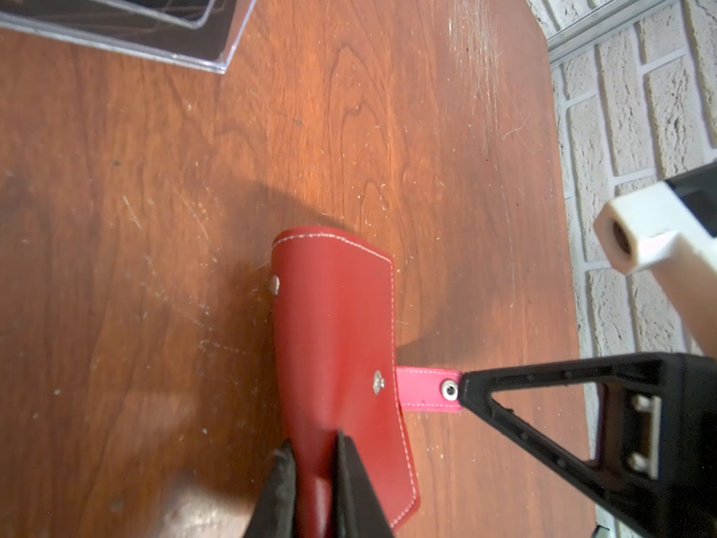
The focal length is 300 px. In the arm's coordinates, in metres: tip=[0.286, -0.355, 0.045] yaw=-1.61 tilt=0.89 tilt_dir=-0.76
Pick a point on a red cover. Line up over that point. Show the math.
Red cover: at (335, 273)
Going straight down, the gripper lands at: (261, 428)
Offset right in the picture ≈ 0.003 m
Offset up in the picture ≈ 0.052 m
Picture right, in the arm's axes = (cos(yaw), sin(yaw)) = (cos(-1.61), sin(-1.61)) = (-0.039, -0.999)
Picture up, in the arm's axes = (-sin(yaw), cos(yaw)) = (0.999, -0.039)
Move = offset right × picture right + offset up × picture up = 0.003 × (-0.039, -0.999) + 0.052 × (0.999, -0.039) = (0.052, -0.005) m
Goal = tip + move = (0.286, -0.355) + (0.052, -0.005) = (0.338, -0.360) m
Distance to move = √(0.052² + (-0.005)²) = 0.052 m
Lined up before moving (within 0.02 m)? 0.052 ≥ 0.02, so no
